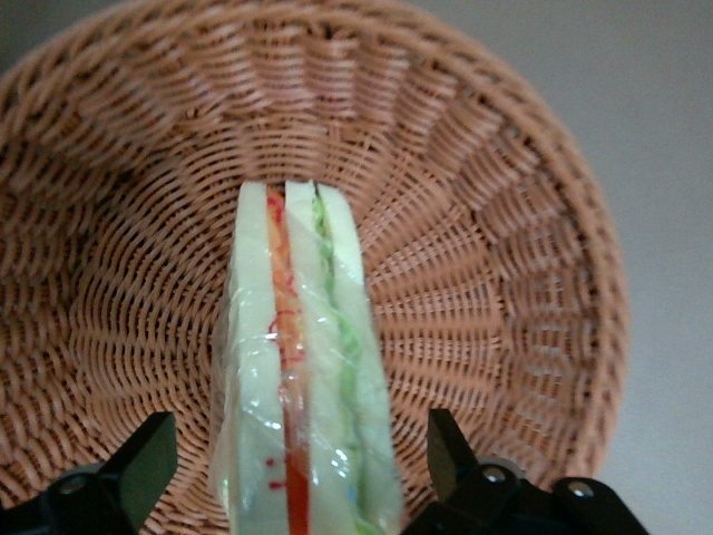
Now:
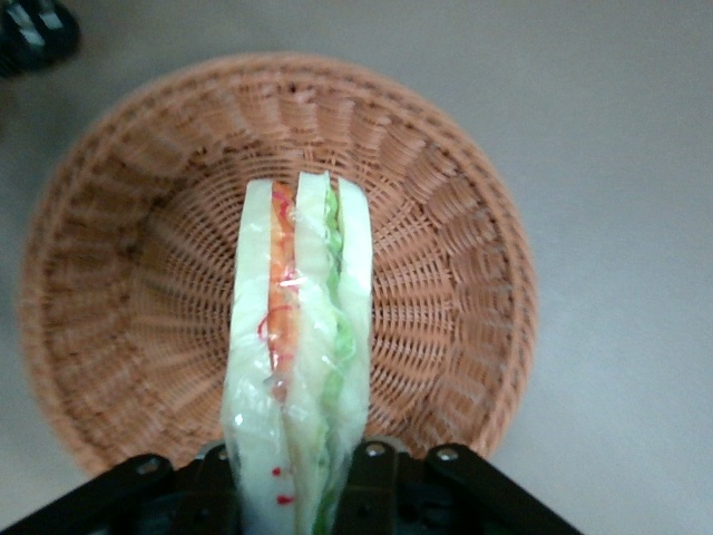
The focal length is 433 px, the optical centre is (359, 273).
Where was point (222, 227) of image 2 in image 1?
[210, 219]
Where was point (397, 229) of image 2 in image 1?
[440, 239]
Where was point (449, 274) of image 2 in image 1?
[500, 304]
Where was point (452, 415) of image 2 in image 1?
hidden
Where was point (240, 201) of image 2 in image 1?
[237, 185]
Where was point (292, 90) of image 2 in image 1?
[327, 36]
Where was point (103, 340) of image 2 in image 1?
[28, 358]
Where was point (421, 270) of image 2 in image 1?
[467, 295]
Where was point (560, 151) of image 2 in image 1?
[647, 159]
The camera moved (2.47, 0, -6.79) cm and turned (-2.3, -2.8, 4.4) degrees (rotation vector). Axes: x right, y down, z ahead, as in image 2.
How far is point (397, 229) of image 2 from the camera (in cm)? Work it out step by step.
In image 1: (440, 239)
Lens distortion: small
Without the rotation = (440, 239) rotated by (2.3, 2.8, -4.4) degrees = (459, 214)
Disparity in x = 459 - 397 = 62 px
Pixels from centre = 459 - 359 = 100 px
Depth = (focal length × move right - pixels from centre × move ahead) / disparity = (433 × 2.47 - 100 × (-6.79)) / 62 = (1069.51 - (-679)) / 62 = 1748.51 / 62 = 28.2 cm
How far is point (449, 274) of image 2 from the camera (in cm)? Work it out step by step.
In image 1: (500, 304)
Lens distortion: small
Without the rotation = (500, 304) rotated by (2.3, 2.8, -4.4) degrees = (525, 275)
Disparity in x = 525 - 449 = 76 px
Pixels from centre = 525 - 359 = 166 px
Depth = (focal length × move right - pixels from centre × move ahead) / disparity = (433 × 2.47 - 166 × (-6.79)) / 76 = (1069.51 - (-1127.14)) / 76 = 2196.65 / 76 = 28.9 cm
